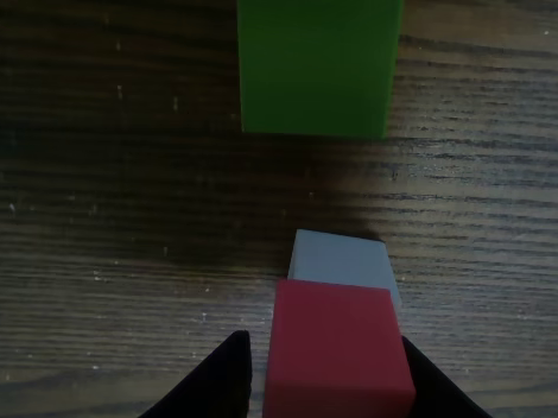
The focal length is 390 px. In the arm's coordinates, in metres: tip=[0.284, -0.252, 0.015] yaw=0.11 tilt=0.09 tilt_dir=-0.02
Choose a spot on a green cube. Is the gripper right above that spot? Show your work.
Green cube: at (318, 64)
Going straight down, the gripper lands at: (311, 290)
Error right in the picture ~ 0.002 m
Error up in the picture ~ 0.068 m
Picture right, in the arm's axes = (cos(yaw), sin(yaw)) = (cos(0.11), sin(0.11)) = (0.994, 0.110)
Picture up, in the arm's axes = (-sin(yaw), cos(yaw)) = (-0.110, 0.994)
Move = error right * picture right + error up * picture up = 0.002 * (0.994, 0.110) + 0.068 * (-0.110, 0.994) = (-0.005, 0.068) m
New position = tip + move = (0.284, -0.252) + (-0.005, 0.068) = (0.279, -0.184) m
Distance to move = sqrt((-0.005)**2 + 0.068**2) = 0.068 m
Lined up (within 0.02 m)? 0.068 >= 0.02, so no
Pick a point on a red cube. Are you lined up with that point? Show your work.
Red cube: at (334, 361)
Going straight down, the gripper lands at: (311, 290)
Error right in the picture ~ 0.003 m
Error up in the picture ~ 0.022 m (measured in the arm's xy plane; from this camera angle, the point appears below the landing spot)
Picture right, in the arm's axes = (cos(yaw), sin(yaw)) = (cos(0.11), sin(0.11)) = (0.994, 0.110)
Picture up, in the arm's axes = (-sin(yaw), cos(yaw)) = (-0.110, 0.994)
Move = error right * picture right + error up * picture up = 0.003 * (0.994, 0.110) + 0.022 * (-0.110, 0.994) = (0.001, 0.022) m
New position = tip + move = (0.284, -0.252) + (0.001, 0.022) = (0.285, -0.230) m
Distance to move = sqrt(0.001**2 + 0.022**2) = 0.022 m
Lined up (within 0.02 m)? 0.022 >= 0.02, so no
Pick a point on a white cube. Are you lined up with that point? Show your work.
White cube: at (344, 261)
Going straight down, the gripper lands at: (311, 290)
Error right in the picture ~ 0.008 m
Error up in the picture ~ 0.018 m
Picture right, in the arm's axes = (cos(yaw), sin(yaw)) = (cos(0.11), sin(0.11)) = (0.994, 0.110)
Picture up, in the arm's axes = (-sin(yaw), cos(yaw)) = (-0.110, 0.994)
Move = error right * picture right + error up * picture up = 0.008 * (0.994, 0.110) + 0.018 * (-0.110, 0.994) = (0.006, 0.019) m
New position = tip + move = (0.284, -0.252) + (0.006, 0.019) = (0.290, -0.233) m
Distance to move = sqrt(0.006**2 + 0.019**2) = 0.01992 m
Lined up (within 0.02 m)? 0.01992 < 0.02, so yes
